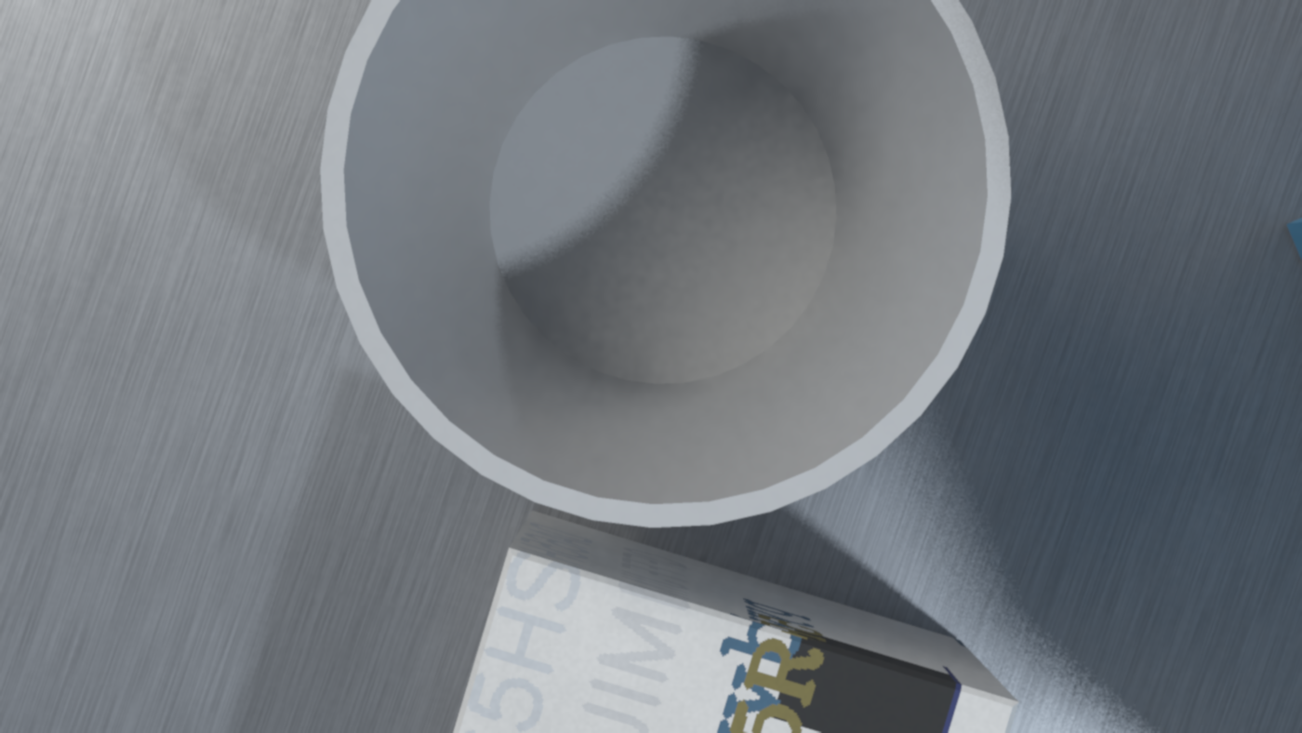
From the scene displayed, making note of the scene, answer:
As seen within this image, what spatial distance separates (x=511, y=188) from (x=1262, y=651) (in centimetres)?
14.4

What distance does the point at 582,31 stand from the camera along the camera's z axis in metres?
0.376

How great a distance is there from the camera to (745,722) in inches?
12.97

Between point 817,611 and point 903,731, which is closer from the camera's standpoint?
point 903,731

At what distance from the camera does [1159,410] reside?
39.4 cm

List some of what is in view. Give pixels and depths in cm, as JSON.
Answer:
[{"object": "cup", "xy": [665, 236], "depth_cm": 38.9}]

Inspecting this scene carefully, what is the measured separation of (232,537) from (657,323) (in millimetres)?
78

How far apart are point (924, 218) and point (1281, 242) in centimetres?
8.6

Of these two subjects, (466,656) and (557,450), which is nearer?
(557,450)

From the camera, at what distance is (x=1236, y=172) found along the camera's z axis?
1.289 ft

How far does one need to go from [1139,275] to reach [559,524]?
0.103 metres

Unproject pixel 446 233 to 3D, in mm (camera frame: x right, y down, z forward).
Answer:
(-31, -20, 360)

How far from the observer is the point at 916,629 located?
39.0 centimetres

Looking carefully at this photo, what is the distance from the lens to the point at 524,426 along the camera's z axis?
1.089 feet

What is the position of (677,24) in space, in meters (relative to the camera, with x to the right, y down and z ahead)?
(0.004, -0.054, 0.381)

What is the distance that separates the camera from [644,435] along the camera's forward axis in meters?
0.350

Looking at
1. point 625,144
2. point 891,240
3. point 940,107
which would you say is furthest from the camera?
point 625,144

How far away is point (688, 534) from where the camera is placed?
1.294 feet
